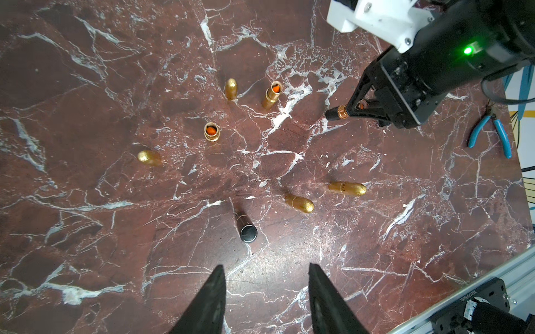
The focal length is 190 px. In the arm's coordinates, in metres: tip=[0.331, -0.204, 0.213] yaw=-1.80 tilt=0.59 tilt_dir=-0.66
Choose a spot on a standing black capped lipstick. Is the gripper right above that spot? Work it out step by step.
Standing black capped lipstick: pixel (245, 228)
Going straight down, the gripper lands at: (232, 210)
Gap right in the image ≈ 0.008 m
Gap up in the image ≈ -0.007 m
Image right, in the arm's axes = (cos(yaw), sin(yaw)) = (cos(-1.80), sin(-1.80)) = (-0.227, -0.974)
Image up, in the arm's axes = (-sin(yaw), cos(yaw)) = (0.974, -0.227)
Move = gap right × image right + gap up × image up = 0.008 × (-0.227, -0.974) + (-0.007) × (0.974, -0.227) = (-0.009, -0.006) m
New position = tip + move = (0.331, -0.204) + (-0.009, -0.006) = (0.322, -0.210) m
Distance to move = √((-0.009)² + (-0.006)²) = 0.011 m
Lined up (within 0.02 m)? 0.011 < 0.02, so yes
